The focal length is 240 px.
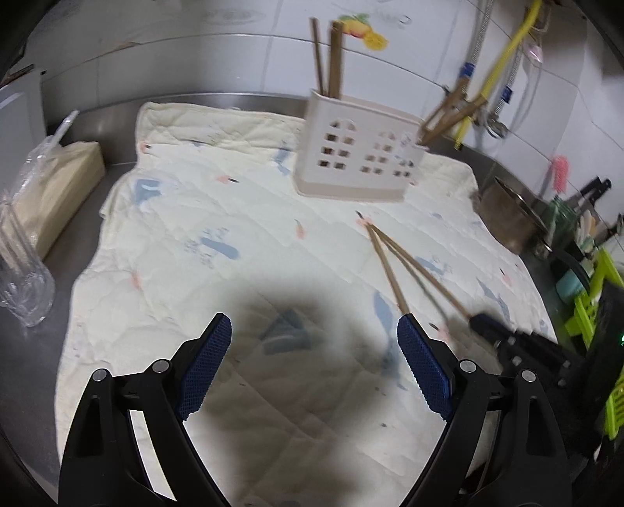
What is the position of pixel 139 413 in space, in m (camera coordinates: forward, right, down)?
(0.108, -0.126, 0.117)

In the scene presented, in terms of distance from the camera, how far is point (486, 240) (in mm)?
384

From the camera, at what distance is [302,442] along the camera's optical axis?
0.129 m

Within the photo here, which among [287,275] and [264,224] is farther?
[264,224]

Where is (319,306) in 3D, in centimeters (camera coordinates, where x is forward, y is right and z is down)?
(21.5, 0.4, 4.9)

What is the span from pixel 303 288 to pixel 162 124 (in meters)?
0.342

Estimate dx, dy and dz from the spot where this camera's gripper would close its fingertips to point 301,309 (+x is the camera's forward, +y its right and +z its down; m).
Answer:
(0.078, -0.011, 0.017)

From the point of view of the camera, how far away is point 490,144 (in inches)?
19.33

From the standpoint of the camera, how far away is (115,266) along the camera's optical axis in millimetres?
183

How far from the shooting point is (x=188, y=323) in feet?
0.564

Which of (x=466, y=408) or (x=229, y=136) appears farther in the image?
(x=229, y=136)

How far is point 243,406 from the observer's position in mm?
139

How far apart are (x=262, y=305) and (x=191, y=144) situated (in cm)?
30.2

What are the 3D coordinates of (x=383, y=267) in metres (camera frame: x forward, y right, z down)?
(0.268, 0.079, 0.018)

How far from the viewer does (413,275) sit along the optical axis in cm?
26.9

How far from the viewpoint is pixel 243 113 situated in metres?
0.322

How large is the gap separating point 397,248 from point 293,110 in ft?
0.911

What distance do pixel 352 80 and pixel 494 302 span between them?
0.434 m

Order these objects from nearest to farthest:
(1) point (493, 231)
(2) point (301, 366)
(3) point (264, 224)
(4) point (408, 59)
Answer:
(2) point (301, 366), (3) point (264, 224), (4) point (408, 59), (1) point (493, 231)

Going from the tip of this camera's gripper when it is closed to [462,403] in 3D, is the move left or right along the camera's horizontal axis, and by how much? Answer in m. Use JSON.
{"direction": "right", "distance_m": 0.044}

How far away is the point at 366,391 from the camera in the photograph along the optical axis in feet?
0.542

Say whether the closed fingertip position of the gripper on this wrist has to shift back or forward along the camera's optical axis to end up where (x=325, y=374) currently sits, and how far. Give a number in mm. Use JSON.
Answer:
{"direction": "forward", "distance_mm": 40}

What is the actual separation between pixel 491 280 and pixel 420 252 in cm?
13.9

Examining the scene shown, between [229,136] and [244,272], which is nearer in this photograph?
[244,272]

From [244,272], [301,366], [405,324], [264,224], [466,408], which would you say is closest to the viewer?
[466,408]

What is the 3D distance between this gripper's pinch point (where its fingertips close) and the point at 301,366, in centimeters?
6.9

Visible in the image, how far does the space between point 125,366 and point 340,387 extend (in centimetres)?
17.2
